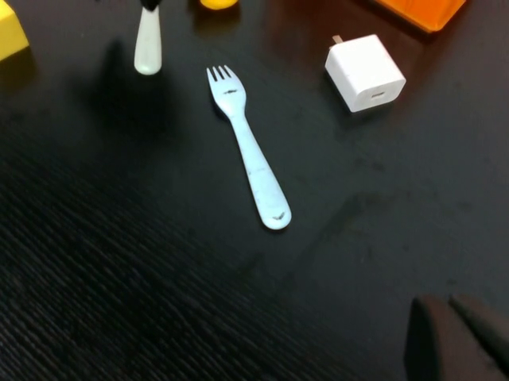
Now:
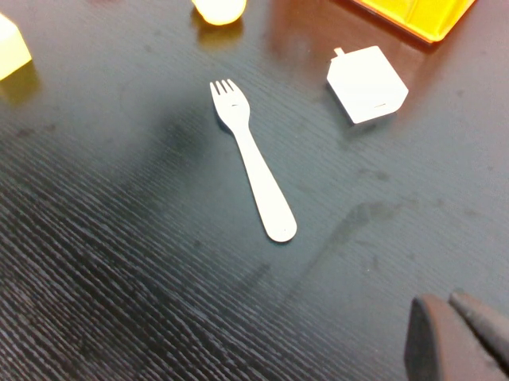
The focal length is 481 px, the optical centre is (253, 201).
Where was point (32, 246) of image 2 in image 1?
[24, 230]
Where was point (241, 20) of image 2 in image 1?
[239, 5]
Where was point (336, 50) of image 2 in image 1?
[334, 38]
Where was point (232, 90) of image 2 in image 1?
[229, 76]
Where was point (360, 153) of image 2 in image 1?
[357, 143]
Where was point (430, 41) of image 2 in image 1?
[429, 31]
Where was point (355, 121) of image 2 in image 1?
[352, 110]
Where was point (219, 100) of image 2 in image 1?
[215, 86]
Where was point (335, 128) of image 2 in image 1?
[331, 118]
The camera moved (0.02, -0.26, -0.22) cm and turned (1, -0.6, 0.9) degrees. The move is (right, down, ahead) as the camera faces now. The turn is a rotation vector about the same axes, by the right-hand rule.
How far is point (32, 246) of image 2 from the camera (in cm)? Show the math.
In image 1: (24, 230)
Lens distortion: small
Corrected for the turn = (24, 230) rotated by (-1, 0.6, -0.9) degrees = (30, 242)
Disparity in y = 242 - 246 = -4 px, too small to triangulate
Depth ≈ 33.4 cm
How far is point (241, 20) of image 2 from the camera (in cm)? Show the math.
In image 1: (239, 5)
Lens distortion: small
Corrected for the turn = (239, 5) rotated by (-1, 0.6, -0.9) degrees = (241, 15)
Disparity in y = 15 - 20 = -5 px, too small to triangulate
Depth ≈ 45.2 cm
